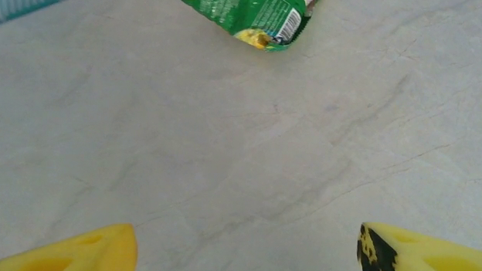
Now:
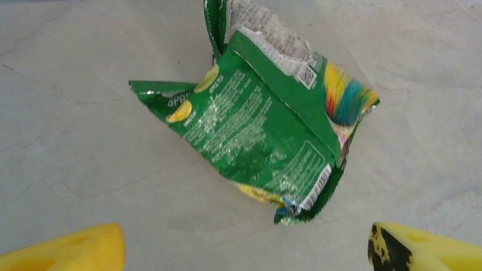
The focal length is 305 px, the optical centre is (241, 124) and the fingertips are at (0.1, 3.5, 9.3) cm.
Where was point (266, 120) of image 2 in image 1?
out of view
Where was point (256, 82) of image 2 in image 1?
out of view
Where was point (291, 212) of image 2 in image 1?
[275, 42]
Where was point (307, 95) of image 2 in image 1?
out of view
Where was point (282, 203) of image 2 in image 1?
[268, 40]
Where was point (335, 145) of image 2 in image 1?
out of view
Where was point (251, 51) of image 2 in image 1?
out of view
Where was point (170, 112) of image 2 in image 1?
out of view
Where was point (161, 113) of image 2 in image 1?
out of view
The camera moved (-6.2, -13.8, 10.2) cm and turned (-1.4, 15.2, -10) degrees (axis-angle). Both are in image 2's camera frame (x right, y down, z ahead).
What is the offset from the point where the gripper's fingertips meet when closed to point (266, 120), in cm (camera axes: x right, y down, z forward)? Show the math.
In image 1: out of view, so can't triangulate
Depth ≈ 16.2 cm
Right of the camera = (x − centre x) × depth ÷ focal length = (266 − 241) × 16.2 ÷ 305 = 1.3 cm
Down from the camera = (y − centre y) × depth ÷ focal length = (120 − 124) × 16.2 ÷ 305 = -0.2 cm
From the fingertips = (right, down, depth) − fingertips = (1.3, -0.2, 16.2) − (0.1, 3.5, 9.3) = (1.2, -3.7, 6.9) cm
Between the fingers? no
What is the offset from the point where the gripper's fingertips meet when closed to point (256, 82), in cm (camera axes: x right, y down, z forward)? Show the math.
In image 1: out of view, so can't triangulate
Depth ≈ 16.1 cm
Right of the camera = (x − centre x) × depth ÷ focal length = (256 − 241) × 16.1 ÷ 305 = 0.8 cm
Down from the camera = (y − centre y) × depth ÷ focal length = (82 − 124) × 16.1 ÷ 305 = -2.2 cm
From the fingertips = (right, down, depth) − fingertips = (0.8, -2.2, 16.1) − (0.1, 3.5, 9.3) = (0.7, -5.7, 6.8) cm
Between the fingers? no
